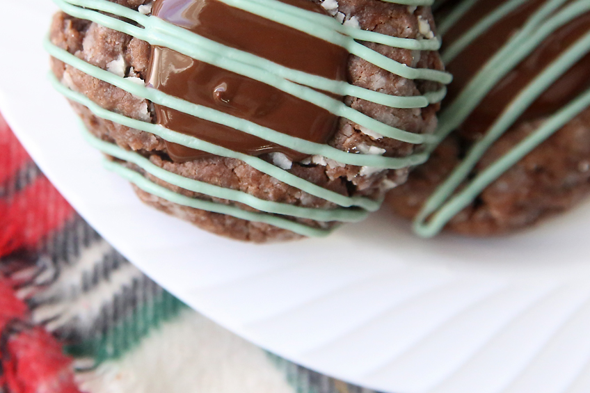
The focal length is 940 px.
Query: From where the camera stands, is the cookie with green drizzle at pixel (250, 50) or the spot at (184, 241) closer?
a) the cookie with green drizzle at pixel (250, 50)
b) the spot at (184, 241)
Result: a) the cookie with green drizzle at pixel (250, 50)
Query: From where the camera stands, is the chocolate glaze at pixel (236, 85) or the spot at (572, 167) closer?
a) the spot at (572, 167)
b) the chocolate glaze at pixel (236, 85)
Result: b) the chocolate glaze at pixel (236, 85)
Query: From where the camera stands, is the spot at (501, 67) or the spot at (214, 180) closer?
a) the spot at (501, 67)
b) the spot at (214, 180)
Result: b) the spot at (214, 180)
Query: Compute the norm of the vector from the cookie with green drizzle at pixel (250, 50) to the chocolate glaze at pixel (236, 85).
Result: 0.2 inches
